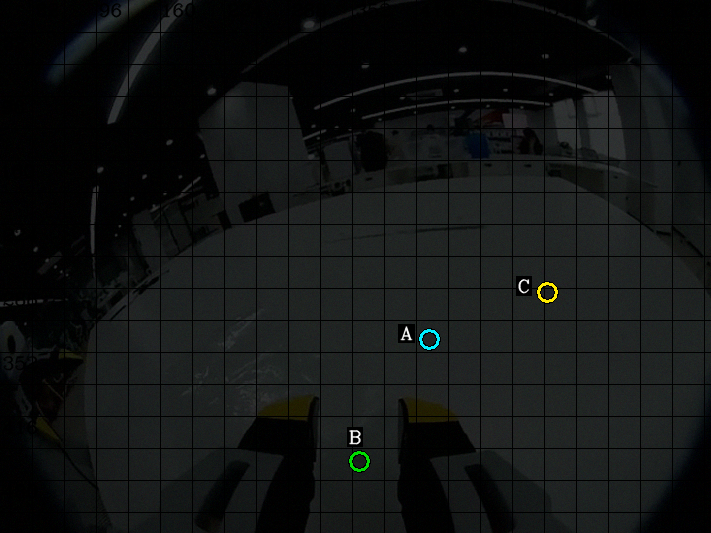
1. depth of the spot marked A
Approx. 183 millimetres
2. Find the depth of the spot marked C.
Approx. 179 millimetres
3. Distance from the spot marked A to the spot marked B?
Approx. 110 millimetres
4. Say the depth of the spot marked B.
Approx. 110 millimetres
